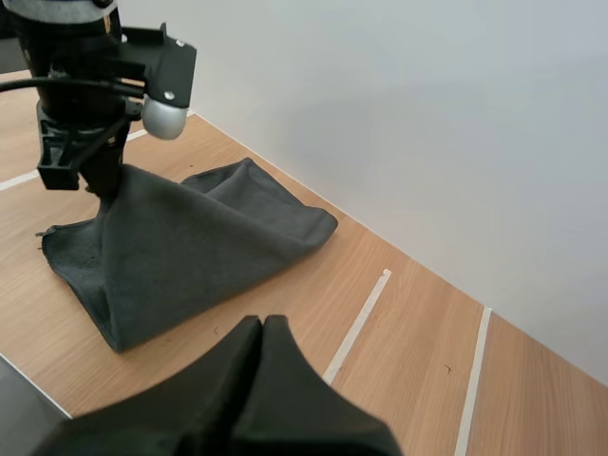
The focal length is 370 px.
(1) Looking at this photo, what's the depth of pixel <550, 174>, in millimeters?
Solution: 439
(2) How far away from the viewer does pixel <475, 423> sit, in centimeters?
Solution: 43.4
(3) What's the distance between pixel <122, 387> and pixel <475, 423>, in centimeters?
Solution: 39.3
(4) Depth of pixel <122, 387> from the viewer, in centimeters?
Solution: 33.5
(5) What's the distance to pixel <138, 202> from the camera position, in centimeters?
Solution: 36.1
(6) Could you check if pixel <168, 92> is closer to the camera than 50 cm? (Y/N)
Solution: Y
